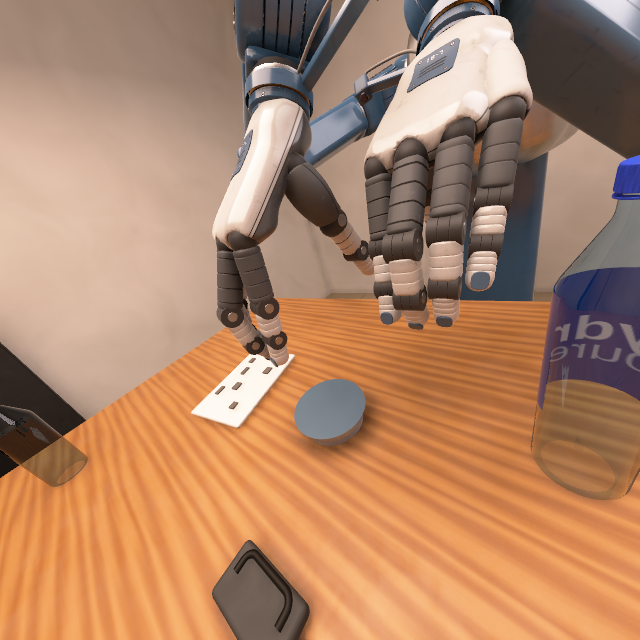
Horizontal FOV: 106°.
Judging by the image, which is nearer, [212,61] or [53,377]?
[53,377]

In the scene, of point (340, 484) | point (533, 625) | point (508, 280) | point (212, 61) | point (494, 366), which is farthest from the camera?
point (212, 61)

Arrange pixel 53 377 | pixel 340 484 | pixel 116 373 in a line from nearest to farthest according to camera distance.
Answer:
pixel 340 484, pixel 53 377, pixel 116 373

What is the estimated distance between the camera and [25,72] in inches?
43.40

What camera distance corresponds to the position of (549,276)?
1637mm

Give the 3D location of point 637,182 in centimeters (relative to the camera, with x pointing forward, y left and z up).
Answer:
(13.8, -18.2, 7.9)

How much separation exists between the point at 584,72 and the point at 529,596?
18.95 inches

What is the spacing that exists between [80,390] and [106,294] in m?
0.541

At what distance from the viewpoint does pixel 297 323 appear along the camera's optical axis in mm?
794

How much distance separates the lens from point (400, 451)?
1.106ft

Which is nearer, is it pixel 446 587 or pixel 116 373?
pixel 446 587

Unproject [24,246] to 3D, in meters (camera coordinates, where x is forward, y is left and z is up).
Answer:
(1.134, 1.393, 0.347)

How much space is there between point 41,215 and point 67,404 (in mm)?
935

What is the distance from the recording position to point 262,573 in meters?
0.254

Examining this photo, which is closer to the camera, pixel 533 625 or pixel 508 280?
pixel 533 625

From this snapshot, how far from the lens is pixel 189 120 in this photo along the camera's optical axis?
1.630m

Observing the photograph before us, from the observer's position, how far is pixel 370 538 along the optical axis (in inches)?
10.47

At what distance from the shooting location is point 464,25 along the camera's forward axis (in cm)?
18.9

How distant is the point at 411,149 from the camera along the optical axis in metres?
0.170

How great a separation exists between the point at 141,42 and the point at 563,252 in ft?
9.391

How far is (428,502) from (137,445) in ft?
1.875

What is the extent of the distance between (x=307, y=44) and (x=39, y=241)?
1667 mm

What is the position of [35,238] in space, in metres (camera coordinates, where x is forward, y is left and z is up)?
(1.157, 1.369, 0.392)
